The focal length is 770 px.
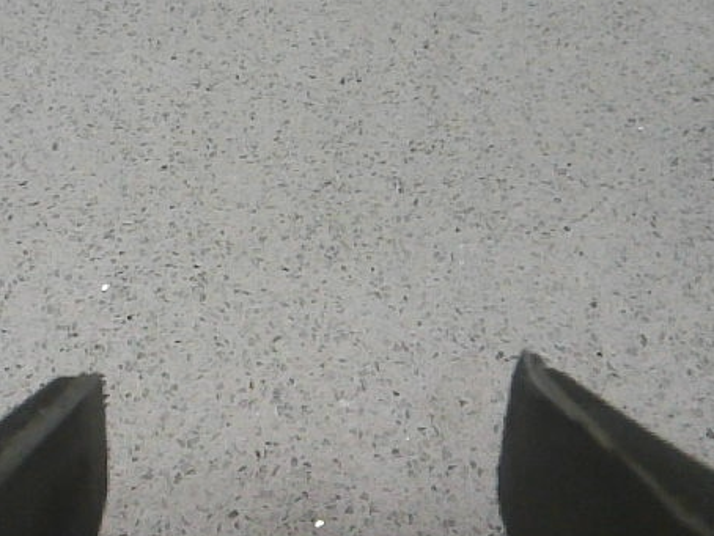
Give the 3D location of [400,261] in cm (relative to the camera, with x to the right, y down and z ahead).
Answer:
(1.6, -0.2, 29.1)

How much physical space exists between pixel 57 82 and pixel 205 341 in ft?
0.493

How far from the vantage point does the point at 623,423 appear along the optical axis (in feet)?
0.313

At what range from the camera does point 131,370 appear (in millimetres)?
263

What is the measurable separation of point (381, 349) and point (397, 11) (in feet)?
0.585

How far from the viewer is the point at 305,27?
0.359 m

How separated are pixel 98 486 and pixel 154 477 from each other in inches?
5.61

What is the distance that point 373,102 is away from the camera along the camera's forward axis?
1.096ft

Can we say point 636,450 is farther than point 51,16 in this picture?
No

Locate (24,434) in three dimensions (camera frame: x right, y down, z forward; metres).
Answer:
(-0.039, 0.020, 0.090)

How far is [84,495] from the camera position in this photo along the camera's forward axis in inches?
4.04

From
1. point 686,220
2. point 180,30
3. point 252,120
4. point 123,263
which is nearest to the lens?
point 123,263

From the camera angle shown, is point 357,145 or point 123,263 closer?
point 123,263

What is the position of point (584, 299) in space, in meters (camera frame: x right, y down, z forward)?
(0.081, 0.011, 0.285)

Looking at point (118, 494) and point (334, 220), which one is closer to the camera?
point (118, 494)

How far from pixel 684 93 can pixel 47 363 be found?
28.2 cm

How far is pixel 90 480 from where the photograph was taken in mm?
105

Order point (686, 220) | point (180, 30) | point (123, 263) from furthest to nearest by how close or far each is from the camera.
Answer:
point (180, 30)
point (686, 220)
point (123, 263)

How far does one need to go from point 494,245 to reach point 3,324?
18.2 centimetres

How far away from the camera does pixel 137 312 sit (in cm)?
27.5

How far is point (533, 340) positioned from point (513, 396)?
16.6 cm

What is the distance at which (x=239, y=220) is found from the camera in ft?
0.978

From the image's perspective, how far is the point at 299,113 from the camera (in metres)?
0.329
